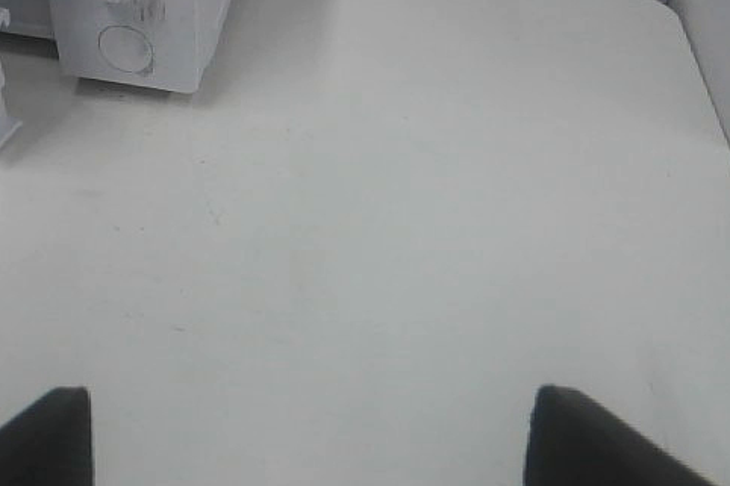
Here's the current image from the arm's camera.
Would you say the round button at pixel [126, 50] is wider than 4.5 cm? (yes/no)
No.
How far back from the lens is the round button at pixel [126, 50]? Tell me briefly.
It's roughly 49.5 cm from the lens.
